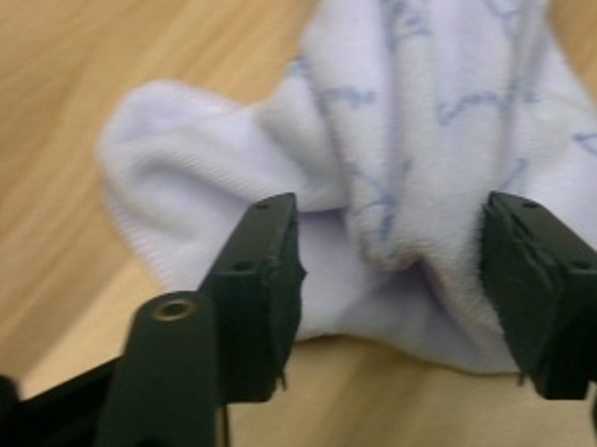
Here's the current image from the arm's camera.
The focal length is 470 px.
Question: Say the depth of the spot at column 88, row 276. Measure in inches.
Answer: 6.4 inches from the camera.

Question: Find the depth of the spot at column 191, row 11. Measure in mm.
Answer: 214 millimetres.

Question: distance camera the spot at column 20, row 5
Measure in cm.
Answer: Maybe 23.0 centimetres.

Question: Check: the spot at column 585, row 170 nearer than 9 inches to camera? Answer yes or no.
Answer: yes

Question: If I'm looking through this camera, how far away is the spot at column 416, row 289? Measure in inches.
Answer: Maybe 4.9 inches.

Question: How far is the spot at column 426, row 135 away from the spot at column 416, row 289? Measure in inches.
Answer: About 1.7 inches apart.

